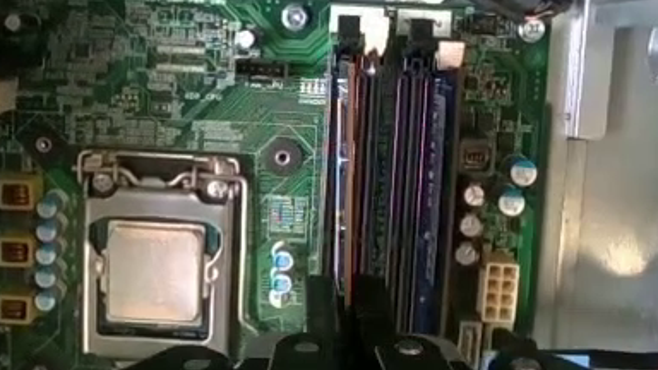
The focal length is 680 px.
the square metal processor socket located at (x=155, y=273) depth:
21.0 cm
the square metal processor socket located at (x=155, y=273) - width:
3.0 cm
